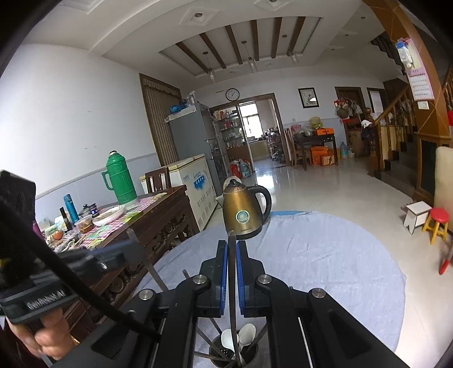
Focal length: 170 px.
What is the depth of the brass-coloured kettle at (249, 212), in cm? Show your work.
Physical size ≈ 20.9 cm
Edges: (222, 205), (268, 217)
Size in pixels = sqrt((268 - 222)^2 + (217 - 205)^2) = 48 px
Depth = focal length * physical size / size in pixels = 170 * 20.9 / 48 = 74.0 cm
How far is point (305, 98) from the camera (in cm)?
379.1
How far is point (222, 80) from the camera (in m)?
3.96
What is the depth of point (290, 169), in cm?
394.2
